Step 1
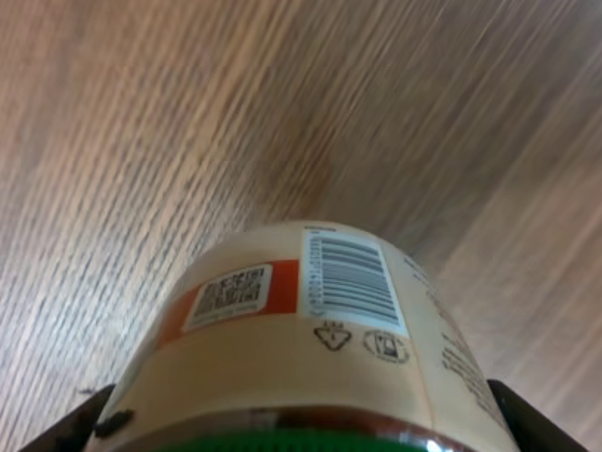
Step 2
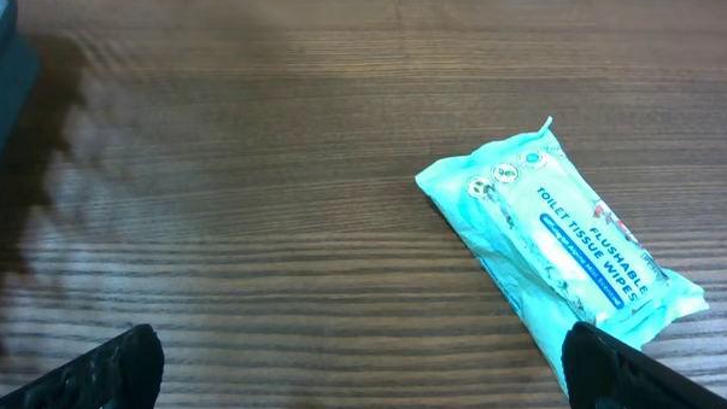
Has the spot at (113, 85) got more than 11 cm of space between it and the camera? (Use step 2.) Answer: yes
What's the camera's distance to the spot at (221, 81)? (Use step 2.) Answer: 26.6 cm
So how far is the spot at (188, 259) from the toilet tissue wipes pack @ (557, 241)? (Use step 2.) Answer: 18.2 cm
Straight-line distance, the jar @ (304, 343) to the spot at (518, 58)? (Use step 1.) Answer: 13.0 cm
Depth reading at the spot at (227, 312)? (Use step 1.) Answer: 7.5 cm
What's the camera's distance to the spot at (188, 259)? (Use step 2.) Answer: 20.2 cm
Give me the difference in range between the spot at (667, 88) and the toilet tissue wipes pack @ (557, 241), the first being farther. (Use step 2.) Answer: 11.1 cm
